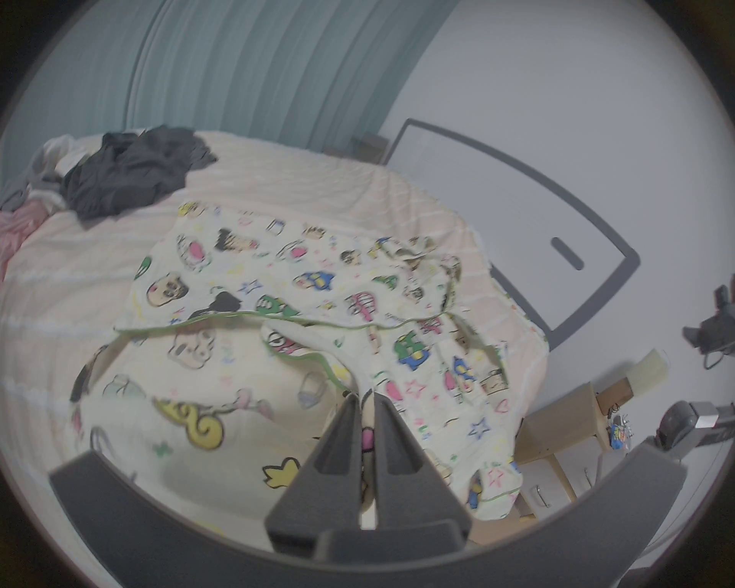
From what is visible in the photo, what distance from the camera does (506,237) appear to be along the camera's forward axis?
2.287 feet

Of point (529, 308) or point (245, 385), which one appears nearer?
point (245, 385)

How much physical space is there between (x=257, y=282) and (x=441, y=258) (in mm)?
356

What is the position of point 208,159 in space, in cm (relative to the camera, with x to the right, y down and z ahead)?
(-43.2, -36.6, 38.4)

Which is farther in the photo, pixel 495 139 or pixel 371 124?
pixel 371 124

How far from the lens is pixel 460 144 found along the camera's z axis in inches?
31.90

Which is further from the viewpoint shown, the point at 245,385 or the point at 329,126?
the point at 329,126

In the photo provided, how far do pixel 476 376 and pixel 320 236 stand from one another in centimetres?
33.0

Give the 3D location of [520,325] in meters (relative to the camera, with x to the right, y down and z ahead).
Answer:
(0.455, 0.094, 0.492)

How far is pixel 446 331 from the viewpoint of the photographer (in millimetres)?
281

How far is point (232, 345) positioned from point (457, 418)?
0.241 meters

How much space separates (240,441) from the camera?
0.303 feet

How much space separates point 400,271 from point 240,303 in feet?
0.895

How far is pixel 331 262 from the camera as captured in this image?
315 millimetres

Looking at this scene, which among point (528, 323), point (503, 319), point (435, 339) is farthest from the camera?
point (528, 323)

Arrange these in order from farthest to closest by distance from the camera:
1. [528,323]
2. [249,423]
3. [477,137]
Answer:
[477,137]
[528,323]
[249,423]

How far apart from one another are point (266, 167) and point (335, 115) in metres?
1.112

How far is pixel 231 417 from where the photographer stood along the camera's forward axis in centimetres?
10.3

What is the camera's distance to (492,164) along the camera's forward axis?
70.2cm

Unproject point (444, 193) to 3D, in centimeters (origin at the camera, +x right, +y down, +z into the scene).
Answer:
(40.1, -51.8, 91.4)

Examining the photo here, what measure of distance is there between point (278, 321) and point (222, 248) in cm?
14.8

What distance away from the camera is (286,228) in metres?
0.309

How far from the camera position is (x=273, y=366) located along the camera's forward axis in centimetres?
16.1
